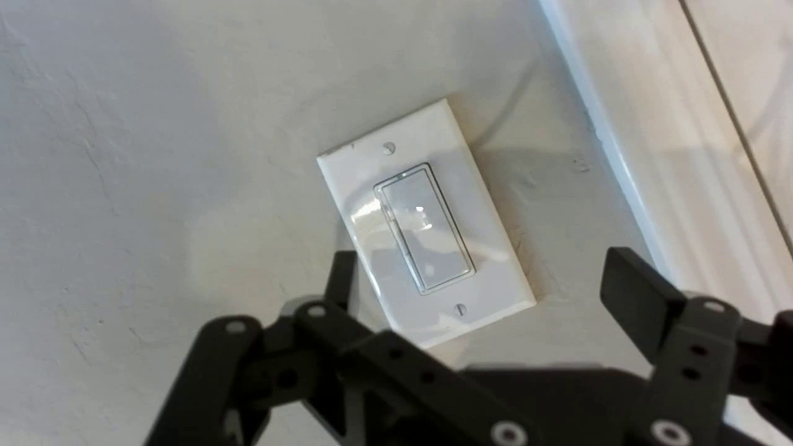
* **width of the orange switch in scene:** not in this picture
* **pixel of the switch:** <427, 229>
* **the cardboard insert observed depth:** can't see any cardboard insert
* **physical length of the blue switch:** not in this picture
